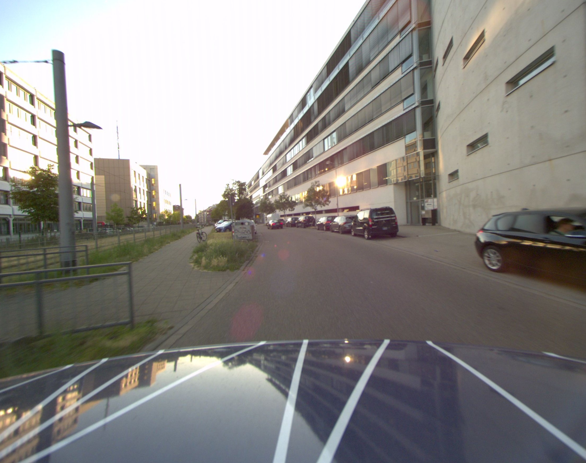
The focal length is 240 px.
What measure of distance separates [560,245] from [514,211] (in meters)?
5.89

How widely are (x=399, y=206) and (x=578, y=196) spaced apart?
16.4 metres

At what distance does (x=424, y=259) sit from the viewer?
312 inches

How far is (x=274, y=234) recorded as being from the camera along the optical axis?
24.8m

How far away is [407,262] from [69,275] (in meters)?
10.3

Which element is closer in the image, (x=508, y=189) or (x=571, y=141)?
(x=571, y=141)

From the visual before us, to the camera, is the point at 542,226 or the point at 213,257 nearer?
the point at 542,226

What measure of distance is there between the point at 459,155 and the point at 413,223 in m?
10.8

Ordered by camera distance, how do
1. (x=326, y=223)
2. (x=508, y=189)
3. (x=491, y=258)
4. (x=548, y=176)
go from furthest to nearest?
(x=326, y=223)
(x=508, y=189)
(x=548, y=176)
(x=491, y=258)

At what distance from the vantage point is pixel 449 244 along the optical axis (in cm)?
1020

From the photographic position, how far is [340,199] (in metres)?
32.4

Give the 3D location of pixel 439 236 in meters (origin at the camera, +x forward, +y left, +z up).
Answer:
(12.89, -8.14, -0.29)

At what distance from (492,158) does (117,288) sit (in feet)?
43.9

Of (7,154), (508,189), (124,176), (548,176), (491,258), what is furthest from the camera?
(124,176)

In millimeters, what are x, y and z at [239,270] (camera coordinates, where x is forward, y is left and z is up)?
(8332, 1791, -1298)

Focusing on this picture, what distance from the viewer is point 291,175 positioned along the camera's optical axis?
52848mm

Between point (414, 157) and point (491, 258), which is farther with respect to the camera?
point (414, 157)

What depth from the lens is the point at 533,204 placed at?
7836 millimetres

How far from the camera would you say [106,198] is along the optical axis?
71560 mm

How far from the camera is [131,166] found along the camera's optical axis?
240ft

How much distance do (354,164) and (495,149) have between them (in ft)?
63.1

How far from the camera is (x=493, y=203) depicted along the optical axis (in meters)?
10.0

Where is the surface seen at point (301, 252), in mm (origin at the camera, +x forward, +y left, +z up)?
(11570, -417, -988)
